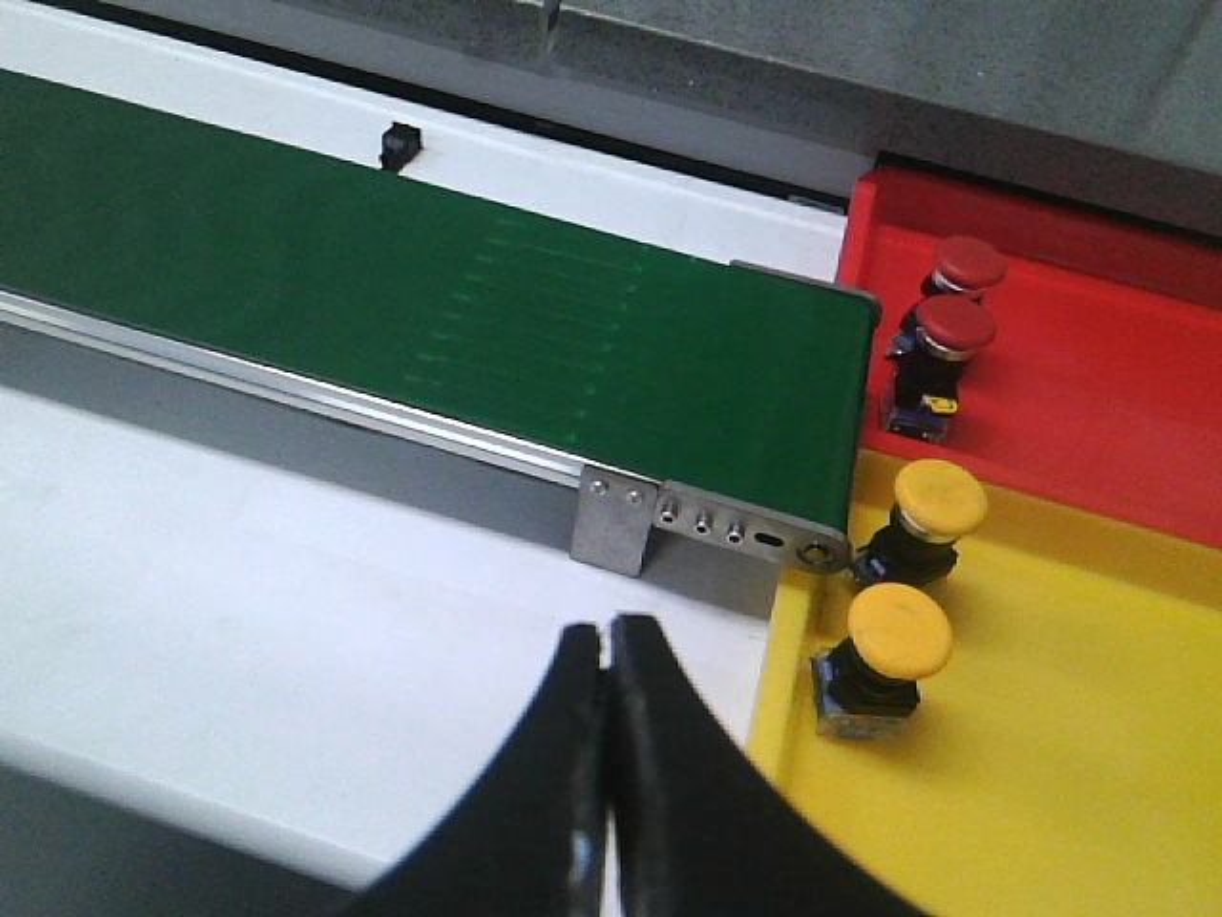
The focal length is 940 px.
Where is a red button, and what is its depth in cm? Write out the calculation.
Location: (951, 319)
Edges: (917, 322), (993, 322)
Apparent size = 993 - 917 = 76 px
Real size ≈ 3.6 cm
Distance = focal length * real size / apparent size = 940 * 3.6 / 76 = 44.5 cm
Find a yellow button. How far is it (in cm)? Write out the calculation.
Location: (898, 625)
Edges: (850, 631), (949, 631)
Apparent size = 949 - 850 = 99 px
Real size ≈ 3.6 cm
Distance = focal length * real size / apparent size = 940 * 3.6 / 99 = 34.2 cm
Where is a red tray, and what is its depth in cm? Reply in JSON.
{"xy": [1093, 400], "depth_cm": 54.1}
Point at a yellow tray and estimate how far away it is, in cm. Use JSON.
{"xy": [1051, 784], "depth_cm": 38.8}
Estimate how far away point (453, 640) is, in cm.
40.4
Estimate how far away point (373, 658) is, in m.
0.394
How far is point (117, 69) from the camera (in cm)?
66.1
